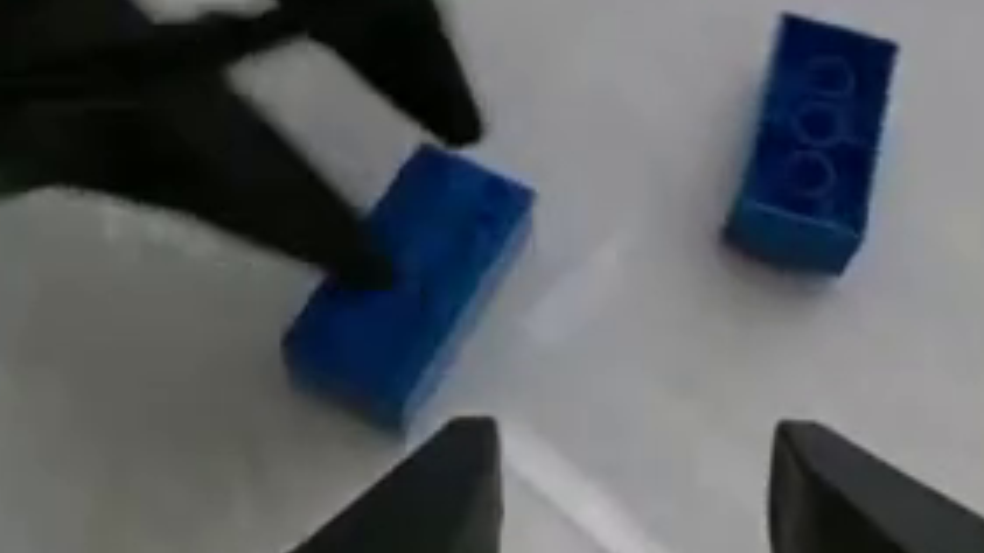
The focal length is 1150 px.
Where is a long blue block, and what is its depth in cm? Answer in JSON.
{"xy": [372, 341], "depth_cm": 25.8}
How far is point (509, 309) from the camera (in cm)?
28.6
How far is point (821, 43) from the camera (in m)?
0.302
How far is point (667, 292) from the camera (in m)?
0.291
